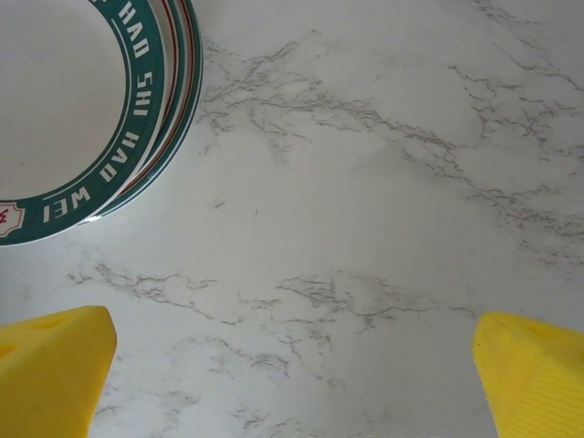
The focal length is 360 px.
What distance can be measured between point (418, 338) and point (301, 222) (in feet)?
0.360

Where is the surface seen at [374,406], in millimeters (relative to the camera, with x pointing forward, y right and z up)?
(236, 56, -126)

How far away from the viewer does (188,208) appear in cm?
23.5

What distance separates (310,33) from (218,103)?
0.252 ft

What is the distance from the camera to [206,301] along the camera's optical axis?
0.235 metres

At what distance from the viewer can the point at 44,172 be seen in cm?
20.7

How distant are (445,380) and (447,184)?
13.0cm

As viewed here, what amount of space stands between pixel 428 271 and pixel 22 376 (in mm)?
221

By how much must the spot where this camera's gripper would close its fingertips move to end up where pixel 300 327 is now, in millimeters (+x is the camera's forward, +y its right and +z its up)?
(140, 6, -43)

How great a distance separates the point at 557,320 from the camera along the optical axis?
0.774 feet

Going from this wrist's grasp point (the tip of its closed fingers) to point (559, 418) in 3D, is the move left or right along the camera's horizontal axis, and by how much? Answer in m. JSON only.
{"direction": "right", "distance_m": 0.049}

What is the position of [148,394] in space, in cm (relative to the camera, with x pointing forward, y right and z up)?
(23.5, -9.5, -11.8)

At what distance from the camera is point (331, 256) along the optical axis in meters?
0.236

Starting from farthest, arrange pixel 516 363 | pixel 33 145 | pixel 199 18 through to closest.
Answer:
pixel 199 18, pixel 33 145, pixel 516 363

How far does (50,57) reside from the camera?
0.209m

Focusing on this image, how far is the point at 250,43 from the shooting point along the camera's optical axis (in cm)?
23.5

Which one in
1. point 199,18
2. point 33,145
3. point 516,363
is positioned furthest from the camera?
point 199,18

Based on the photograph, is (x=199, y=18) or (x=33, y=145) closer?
(x=33, y=145)

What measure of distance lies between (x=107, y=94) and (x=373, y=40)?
6.76 inches

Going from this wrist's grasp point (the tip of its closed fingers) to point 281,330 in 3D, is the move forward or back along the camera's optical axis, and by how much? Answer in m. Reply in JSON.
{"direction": "forward", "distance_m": 0.140}

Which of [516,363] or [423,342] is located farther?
[423,342]

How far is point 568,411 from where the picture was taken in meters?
0.064

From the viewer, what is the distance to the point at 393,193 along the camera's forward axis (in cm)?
23.6

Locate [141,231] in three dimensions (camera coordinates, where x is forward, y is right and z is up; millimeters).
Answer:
(235, -98, -9)

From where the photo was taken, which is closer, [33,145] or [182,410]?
[33,145]

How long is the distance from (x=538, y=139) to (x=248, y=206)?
19.8cm

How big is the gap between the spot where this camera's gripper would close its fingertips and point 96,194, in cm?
14.9
